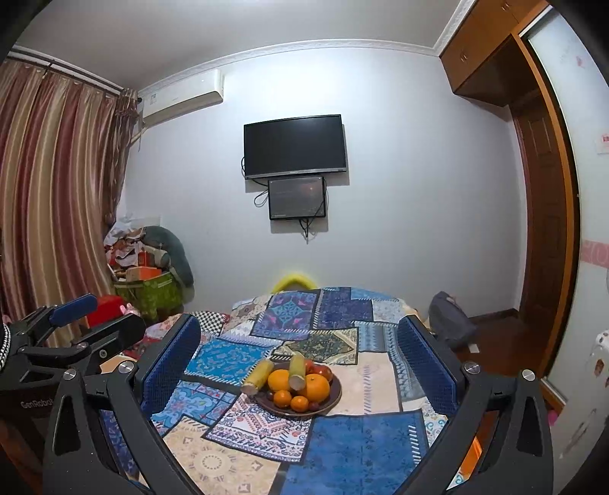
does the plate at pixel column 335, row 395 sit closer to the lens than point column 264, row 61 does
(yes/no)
yes
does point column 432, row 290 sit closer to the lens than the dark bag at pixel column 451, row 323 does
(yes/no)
no
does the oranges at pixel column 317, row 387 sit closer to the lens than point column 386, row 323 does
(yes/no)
yes
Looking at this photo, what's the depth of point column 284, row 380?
about 43.7cm
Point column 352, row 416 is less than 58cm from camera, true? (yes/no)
yes
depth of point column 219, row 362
about 56.9cm
